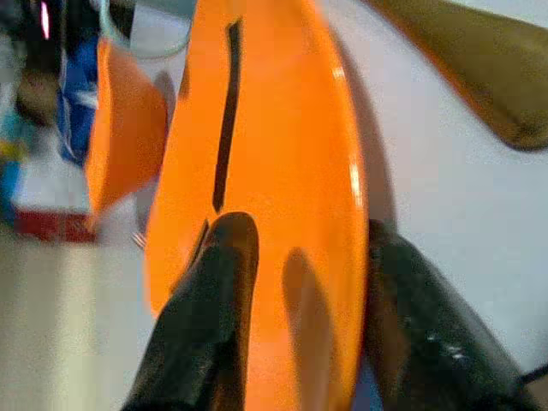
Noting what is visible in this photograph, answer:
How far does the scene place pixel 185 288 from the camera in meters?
0.067

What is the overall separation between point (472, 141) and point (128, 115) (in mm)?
270

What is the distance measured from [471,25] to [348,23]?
4.4 cm

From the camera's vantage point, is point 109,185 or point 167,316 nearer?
point 167,316

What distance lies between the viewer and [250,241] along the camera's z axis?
8.5cm

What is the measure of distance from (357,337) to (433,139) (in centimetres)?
5.2

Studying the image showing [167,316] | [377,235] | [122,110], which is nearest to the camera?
[167,316]

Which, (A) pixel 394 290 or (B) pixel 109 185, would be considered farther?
(B) pixel 109 185

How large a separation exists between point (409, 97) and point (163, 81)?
0.286m

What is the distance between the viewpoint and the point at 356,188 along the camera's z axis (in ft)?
0.274

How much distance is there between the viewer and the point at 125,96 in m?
0.283

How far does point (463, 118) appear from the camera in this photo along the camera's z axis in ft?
0.268

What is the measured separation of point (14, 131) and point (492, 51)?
983mm

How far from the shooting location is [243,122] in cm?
18.7

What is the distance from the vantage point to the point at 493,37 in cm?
7.6

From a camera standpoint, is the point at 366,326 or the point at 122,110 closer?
the point at 366,326

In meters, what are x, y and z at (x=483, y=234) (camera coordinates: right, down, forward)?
(0.046, 0.007, 0.075)

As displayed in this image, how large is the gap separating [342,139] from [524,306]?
2.12 inches

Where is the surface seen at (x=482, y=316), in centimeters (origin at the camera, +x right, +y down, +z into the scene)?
(4.4, 2.5, 7.3)

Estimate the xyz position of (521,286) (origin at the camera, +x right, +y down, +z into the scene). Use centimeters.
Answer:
(4.9, 1.7, 6.8)

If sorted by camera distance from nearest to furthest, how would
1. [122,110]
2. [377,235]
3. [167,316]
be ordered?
1. [167,316]
2. [377,235]
3. [122,110]

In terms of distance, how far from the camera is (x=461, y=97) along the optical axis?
0.082 m

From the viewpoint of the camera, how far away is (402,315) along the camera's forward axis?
0.063 m
